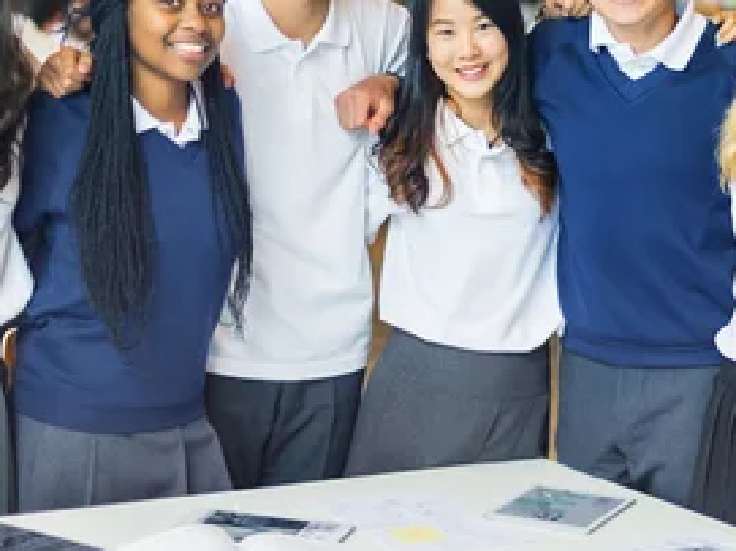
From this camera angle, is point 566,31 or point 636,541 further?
point 566,31

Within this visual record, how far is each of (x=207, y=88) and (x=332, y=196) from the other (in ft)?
1.01

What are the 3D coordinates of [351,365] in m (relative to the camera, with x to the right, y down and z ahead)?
(-0.03, 0.15, 3.28)

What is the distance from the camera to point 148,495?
3003mm

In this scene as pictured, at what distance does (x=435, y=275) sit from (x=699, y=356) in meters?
0.44

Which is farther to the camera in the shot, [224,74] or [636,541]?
[224,74]

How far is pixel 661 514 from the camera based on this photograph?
2741mm

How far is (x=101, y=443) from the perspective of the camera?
296 centimetres

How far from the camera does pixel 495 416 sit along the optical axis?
3190 millimetres

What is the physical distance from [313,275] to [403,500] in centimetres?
58

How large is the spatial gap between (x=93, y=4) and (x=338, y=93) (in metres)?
0.45

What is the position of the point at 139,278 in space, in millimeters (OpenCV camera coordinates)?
(-336, 4, 2914)

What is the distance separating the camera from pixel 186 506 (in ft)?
8.75

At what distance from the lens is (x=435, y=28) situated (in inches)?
124

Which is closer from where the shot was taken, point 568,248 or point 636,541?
point 636,541

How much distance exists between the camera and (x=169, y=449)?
300 centimetres

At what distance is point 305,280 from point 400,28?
52 cm

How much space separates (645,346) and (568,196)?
0.27 metres

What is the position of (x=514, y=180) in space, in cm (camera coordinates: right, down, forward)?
(24, -16, 319)

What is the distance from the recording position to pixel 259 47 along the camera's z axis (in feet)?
10.6

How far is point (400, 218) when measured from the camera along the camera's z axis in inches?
128
